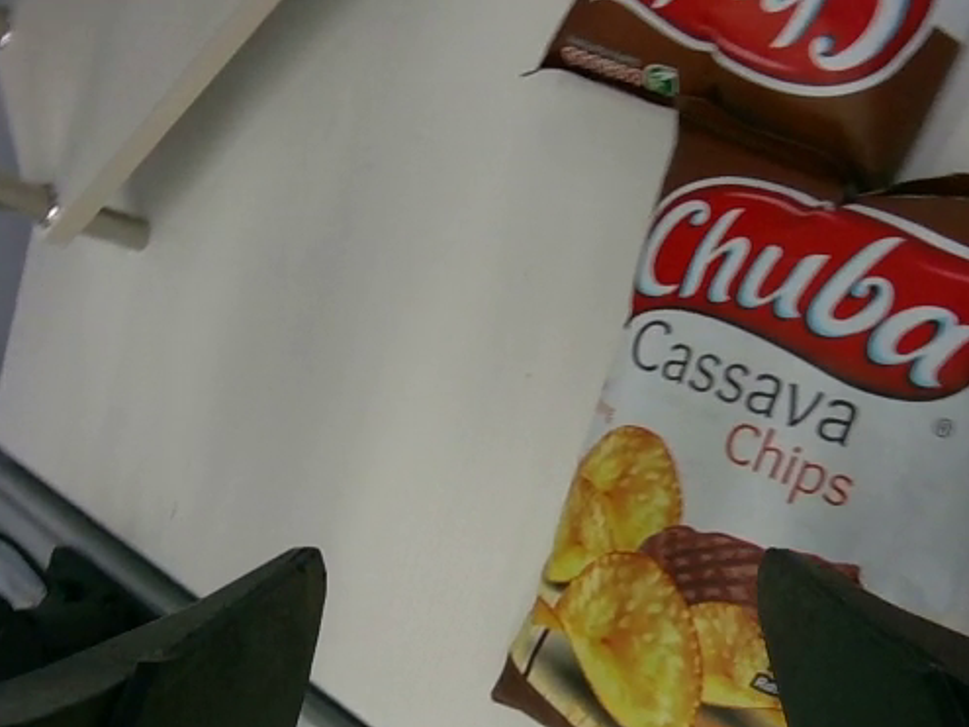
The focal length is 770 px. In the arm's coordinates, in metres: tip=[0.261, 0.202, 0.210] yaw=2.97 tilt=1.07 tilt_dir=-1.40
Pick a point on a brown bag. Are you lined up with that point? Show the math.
Brown bag: pixel (836, 361)
Where the gripper would land if lowered straight down: (731, 556)
Error right in the image ≈ 0.036 m
Error up in the image ≈ 0.059 m
Image right, in the arm's axes = (cos(yaw), sin(yaw)) = (cos(2.97), sin(2.97)) = (-0.985, 0.171)
Image up, in the arm's axes = (-sin(yaw), cos(yaw)) = (-0.171, -0.985)
Move = error right × image right + error up × image up = 0.036 × (-0.985, 0.171) + 0.059 × (-0.171, -0.985) = (-0.046, -0.052) m
Goal = tip + move = (0.261, 0.202) + (-0.046, -0.052) = (0.215, 0.150) m
Length of the move = √((-0.046)² + (-0.052)²) = 0.069 m
Lined up (within 0.02 m)? 0.069 ≥ 0.02, so no
